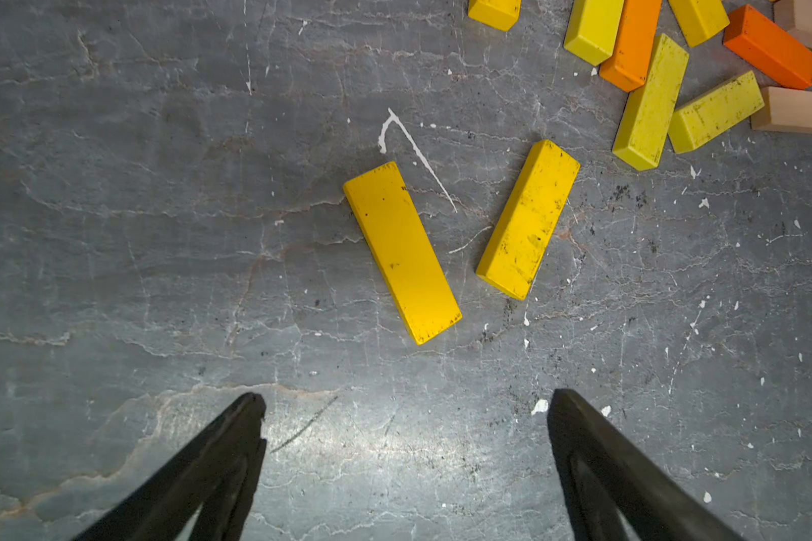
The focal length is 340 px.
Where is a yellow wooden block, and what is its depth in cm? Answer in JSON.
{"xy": [703, 119], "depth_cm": 24.8}
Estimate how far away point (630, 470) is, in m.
0.07
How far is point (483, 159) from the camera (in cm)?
21.2
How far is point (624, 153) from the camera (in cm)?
23.5
